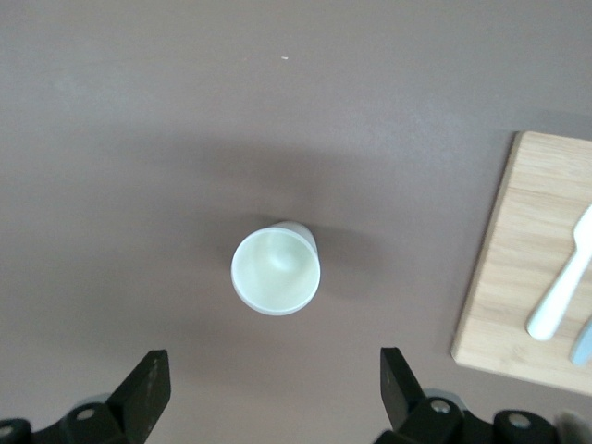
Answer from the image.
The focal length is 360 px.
How far would the fingers have to move in a straight line to touch the wooden cutting board seen at (527, 268)?
(A) 0.139 metres
(B) 0.286 metres
(B) 0.286 metres
